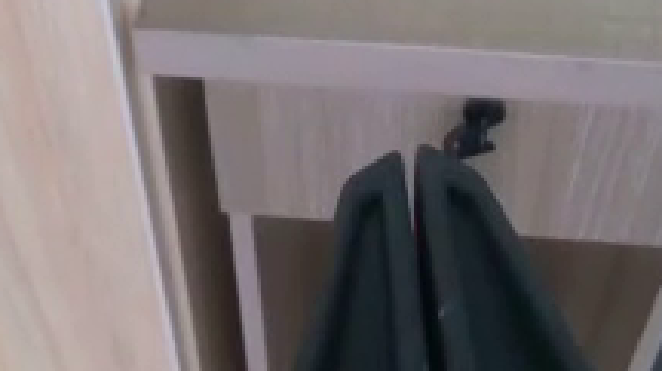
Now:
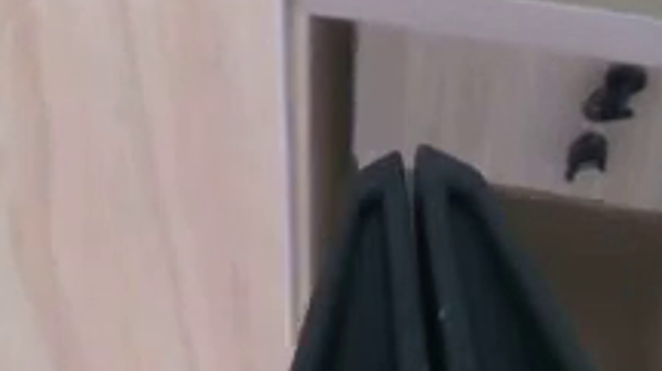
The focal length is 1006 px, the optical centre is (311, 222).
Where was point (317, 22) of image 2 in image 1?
[161, 82]
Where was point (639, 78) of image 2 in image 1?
[496, 111]
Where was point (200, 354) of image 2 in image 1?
out of view
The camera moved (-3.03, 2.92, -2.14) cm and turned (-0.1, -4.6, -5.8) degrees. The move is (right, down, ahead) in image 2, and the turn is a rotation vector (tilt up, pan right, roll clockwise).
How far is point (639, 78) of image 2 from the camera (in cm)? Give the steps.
Match in image 1: (496, 111)
Lens distortion: small
With the camera's turn undone = (496, 111) rotated by (0.1, 4.6, 5.8) degrees = (591, 131)
Parallax in y = 131 − 78 = 53 px
Pixels from centre = 131 − 222 = -91 px
Depth = (focal length × move down − pixels from centre × move ahead) ÷ parallax = (1006 × 2.92 − (-91) × (-2.14)) ÷ 53 = (2937.52 − 194.74) ÷ 53 = 2742.78 ÷ 53 = 51.8 cm
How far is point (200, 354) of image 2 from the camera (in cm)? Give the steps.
Match in image 1: out of view, so can't triangulate
Estimated depth ≈ 76.9 cm
